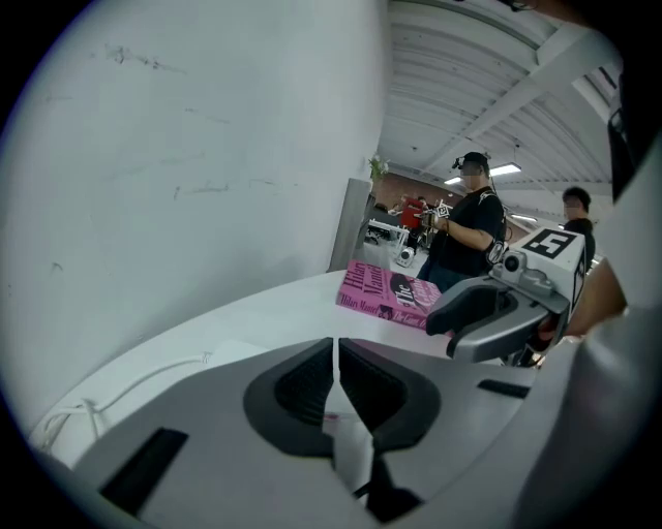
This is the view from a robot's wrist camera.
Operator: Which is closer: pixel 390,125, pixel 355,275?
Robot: Pixel 355,275, by the look of it.
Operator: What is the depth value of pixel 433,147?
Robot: Roughly 274.9 centimeters from the viewpoint.
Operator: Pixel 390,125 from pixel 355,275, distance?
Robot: I'd say 379.5 centimeters.
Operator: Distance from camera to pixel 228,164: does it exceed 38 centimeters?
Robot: No
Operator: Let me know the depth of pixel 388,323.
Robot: Looks like 25.8 centimeters.
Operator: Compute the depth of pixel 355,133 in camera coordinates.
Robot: The camera is 67.4 centimeters from pixel 355,133.
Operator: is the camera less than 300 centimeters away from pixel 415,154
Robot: No
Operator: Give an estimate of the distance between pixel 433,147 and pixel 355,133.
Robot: approx 366.8 centimeters
